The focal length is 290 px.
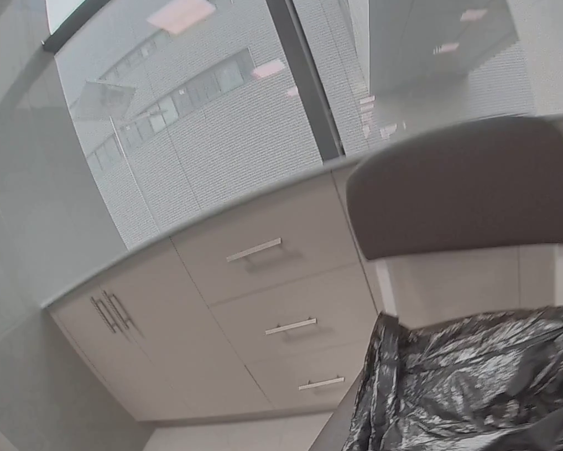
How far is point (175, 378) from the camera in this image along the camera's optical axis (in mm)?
945

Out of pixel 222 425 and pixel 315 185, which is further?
pixel 222 425

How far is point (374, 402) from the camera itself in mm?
332

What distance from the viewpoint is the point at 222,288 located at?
30.17 inches

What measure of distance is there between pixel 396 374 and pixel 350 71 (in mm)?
1014

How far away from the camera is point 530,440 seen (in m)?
0.15

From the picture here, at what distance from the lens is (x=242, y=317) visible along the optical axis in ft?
2.55

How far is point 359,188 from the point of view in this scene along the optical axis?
50.0cm

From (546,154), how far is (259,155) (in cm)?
97.9

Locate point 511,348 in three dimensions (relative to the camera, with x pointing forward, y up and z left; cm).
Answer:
(25.3, -13.8, -27.8)

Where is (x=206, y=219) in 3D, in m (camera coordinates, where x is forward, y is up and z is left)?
(0.721, 0.018, 0.183)

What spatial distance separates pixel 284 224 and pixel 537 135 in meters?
0.52

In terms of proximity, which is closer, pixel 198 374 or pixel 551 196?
pixel 551 196

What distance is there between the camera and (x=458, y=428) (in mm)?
230

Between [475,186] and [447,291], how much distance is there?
13.42 inches

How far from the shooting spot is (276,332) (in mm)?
765

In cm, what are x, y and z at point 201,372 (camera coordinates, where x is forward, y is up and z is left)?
(89.7, -47.6, 29.5)

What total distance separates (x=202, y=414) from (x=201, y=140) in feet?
3.57

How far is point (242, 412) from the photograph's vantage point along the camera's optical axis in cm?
91.8

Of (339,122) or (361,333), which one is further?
(339,122)

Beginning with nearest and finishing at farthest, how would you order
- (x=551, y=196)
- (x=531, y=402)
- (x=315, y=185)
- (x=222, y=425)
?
(x=531, y=402) < (x=551, y=196) < (x=315, y=185) < (x=222, y=425)

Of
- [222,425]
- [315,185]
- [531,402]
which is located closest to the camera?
[531,402]

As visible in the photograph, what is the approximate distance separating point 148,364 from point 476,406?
3.510 ft
